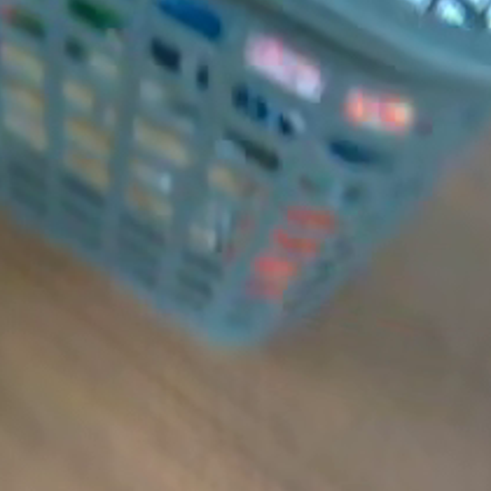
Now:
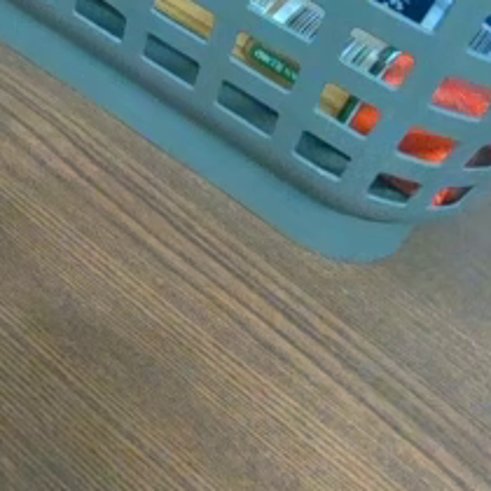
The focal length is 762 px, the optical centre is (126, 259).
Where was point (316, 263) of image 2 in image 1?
[204, 350]
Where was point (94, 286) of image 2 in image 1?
[43, 397]
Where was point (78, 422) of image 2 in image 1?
out of view
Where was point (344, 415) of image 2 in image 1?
[213, 471]
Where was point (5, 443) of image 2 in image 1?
out of view
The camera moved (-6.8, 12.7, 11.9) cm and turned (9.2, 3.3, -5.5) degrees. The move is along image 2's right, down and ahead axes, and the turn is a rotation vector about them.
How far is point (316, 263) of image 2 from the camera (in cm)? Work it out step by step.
Match in image 1: (204, 350)
Lens distortion: small
Corrected for the turn = (204, 350) rotated by (-9.2, -3.3, 5.5) degrees = (146, 482)
Disparity in y = 482 - 263 = 219 px
Pixels from centre = 482 - 259 = 223 px
Depth = (focal length × move down - pixels from centre × move ahead) / disparity = (762 × 12.7 - 223 × 11.9) / 219 = (9677.4 - 2653.7) / 219 = 7023.7 / 219 = 32.1 cm
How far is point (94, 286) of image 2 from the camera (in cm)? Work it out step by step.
Match in image 1: (43, 397)
Lens distortion: small
Corrected for the turn = (43, 397) rotated by (-9.2, -3.3, 5.5) degrees = (-26, 519)
Disparity in y = 519 - 286 = 233 px
Pixels from centre = 519 - 259 = 260 px
Depth = (focal length × move down - pixels from centre × move ahead) / disparity = (762 × 12.7 - 260 × 11.9) / 233 = (9677.4 - 3094) / 233 = 6583.4 / 233 = 28.3 cm
